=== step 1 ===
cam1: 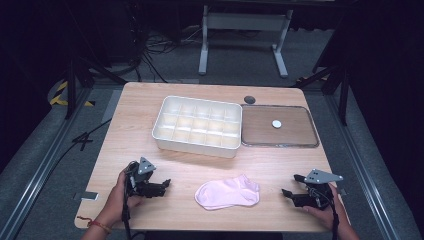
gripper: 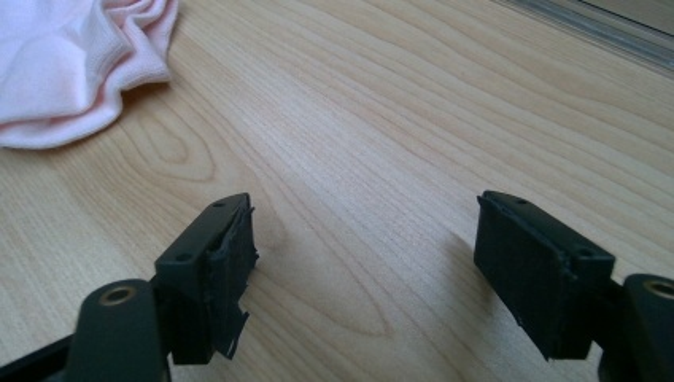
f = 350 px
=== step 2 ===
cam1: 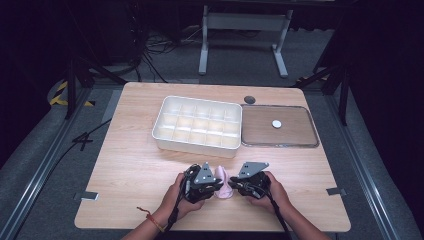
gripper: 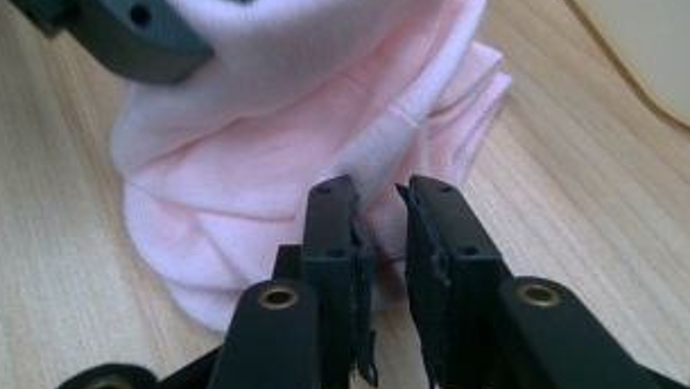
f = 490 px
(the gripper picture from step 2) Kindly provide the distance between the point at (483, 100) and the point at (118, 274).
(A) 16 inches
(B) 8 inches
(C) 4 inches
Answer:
C
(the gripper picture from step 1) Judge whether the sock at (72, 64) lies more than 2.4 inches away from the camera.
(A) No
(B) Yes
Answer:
B
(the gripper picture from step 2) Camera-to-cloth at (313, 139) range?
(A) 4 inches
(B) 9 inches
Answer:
A
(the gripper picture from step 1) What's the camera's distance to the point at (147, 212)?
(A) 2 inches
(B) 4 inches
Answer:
B
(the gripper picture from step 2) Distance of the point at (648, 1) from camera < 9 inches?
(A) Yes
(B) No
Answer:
A
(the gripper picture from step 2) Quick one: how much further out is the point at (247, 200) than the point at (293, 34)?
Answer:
1 inch
